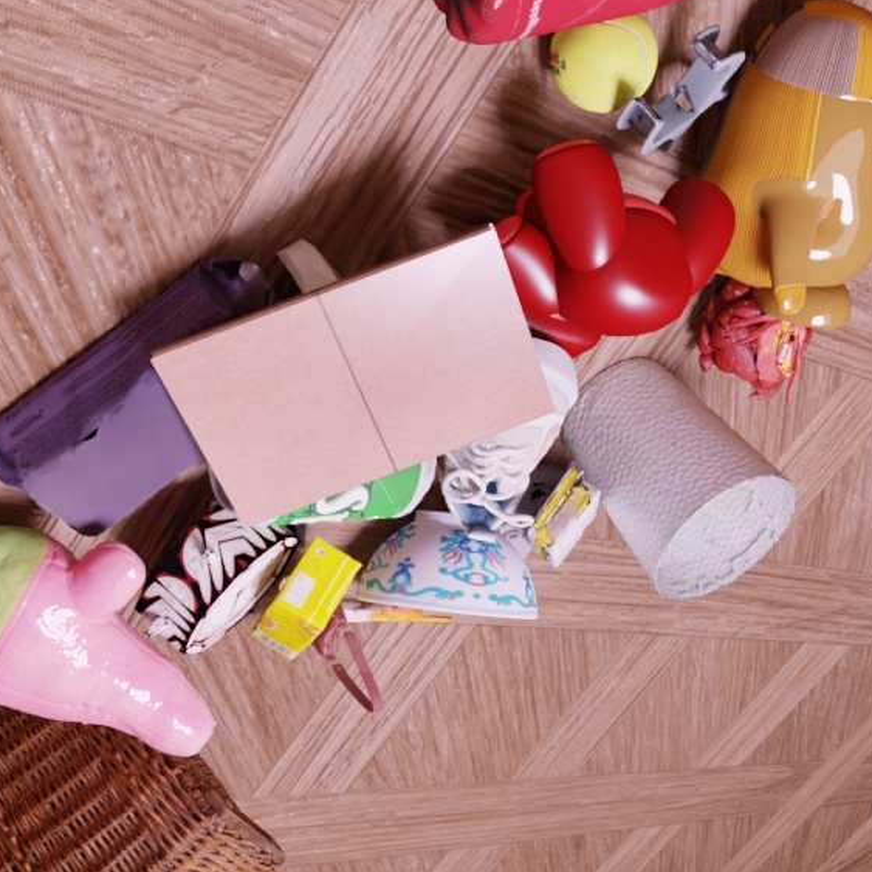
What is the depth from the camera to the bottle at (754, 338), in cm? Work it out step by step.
Edge pixels: (701, 315), (798, 366)
Physical size parallel to the image plane ≈ 8.7 cm
Size in the image = sqrt((798 - 701)^2 + (366 - 315)^2) = 110 px
Focal length ≈ 1420 px
Depth = focal length * physical size / size in the image = 1420 * 8.7 / 110 = 112.3 cm
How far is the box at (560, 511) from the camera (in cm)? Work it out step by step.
Edge pixels: (586, 483), (540, 554)
Physical size parallel to the image plane ≈ 6.7 cm
Size in the image = sqrt((586 - 540)^2 + (554 - 483)^2) = 85 px
Depth = focal length * physical size / size in the image = 1420 * 6.7 / 85 = 111.9 cm
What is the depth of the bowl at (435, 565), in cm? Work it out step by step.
Edge pixels: (355, 582), (537, 602)
Physical size parallel to the image plane ≈ 14.5 cm
Size in the image = sqrt((537 - 355)^2 + (602 - 582)^2) = 183 px
Depth = focal length * physical size / size in the image = 1420 * 14.5 / 183 = 112.5 cm
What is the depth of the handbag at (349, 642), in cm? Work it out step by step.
Edge pixels: (332, 614), (380, 710)
Physical size parallel to the image plane ≈ 8.3 cm
Size in the image = sqrt((380 - 332)^2 + (710 - 614)^2) = 107 px
Depth = focal length * physical size / size in the image = 1420 * 8.3 / 107 = 110.1 cm
